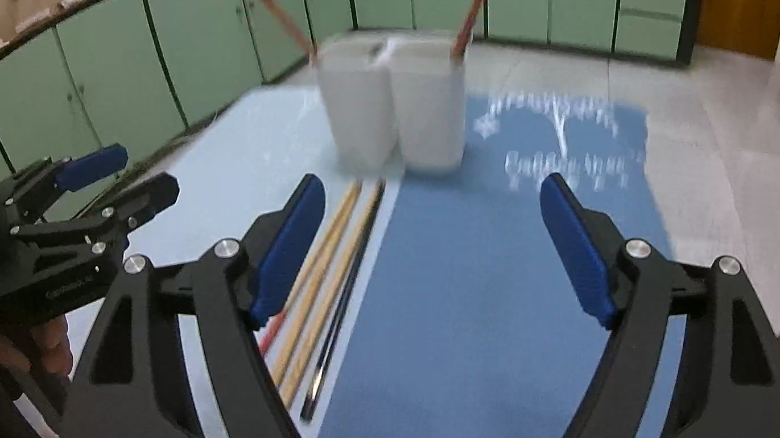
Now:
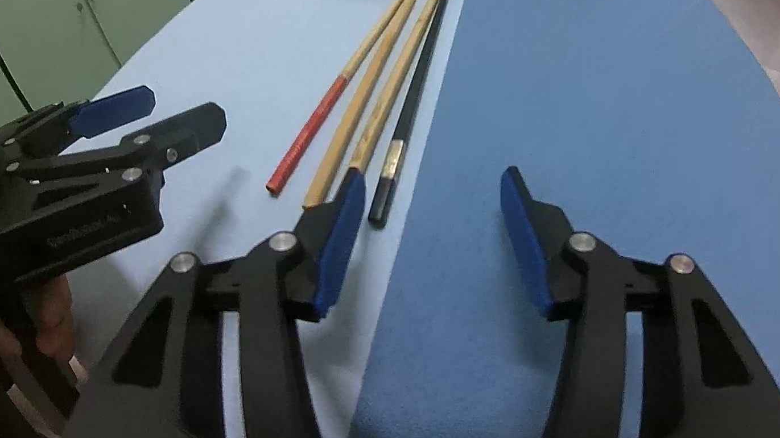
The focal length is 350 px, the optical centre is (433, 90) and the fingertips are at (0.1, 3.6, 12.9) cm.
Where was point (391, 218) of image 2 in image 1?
[313, 419]
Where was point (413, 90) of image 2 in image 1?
[334, 327]
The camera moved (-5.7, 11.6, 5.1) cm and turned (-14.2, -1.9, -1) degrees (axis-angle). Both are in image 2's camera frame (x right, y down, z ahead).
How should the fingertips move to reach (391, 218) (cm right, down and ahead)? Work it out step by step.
Match in image 1: (313, 419)
Lens distortion: too large to triangulate
Depth by eye: about 13.4 cm
Right of the camera: about -1.7 cm
Down from the camera: about 5.2 cm
From the fingertips = (right, down, depth) - fingertips = (-1.7, 5.2, 13.4) - (0.1, 3.6, 12.9) = (-1.8, 1.6, 0.5) cm
Between the fingers? maybe
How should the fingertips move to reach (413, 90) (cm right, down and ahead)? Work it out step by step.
Match in image 1: (334, 327)
Lens distortion: too large to triangulate
Depth by eye: about 18.6 cm
Right of the camera = (x - centre x) * depth / focal length = (413 - 433) * 18.6 / 350 = -1.1 cm
Down from the camera = (y - centre y) * depth / focal length = (90 - 90) * 18.6 / 350 = 0.0 cm
From the fingertips = (right, down, depth) - fingertips = (-1.1, 0.0, 18.6) - (0.1, 3.6, 12.9) = (-1.2, -3.6, 5.7) cm
Between the fingers? no
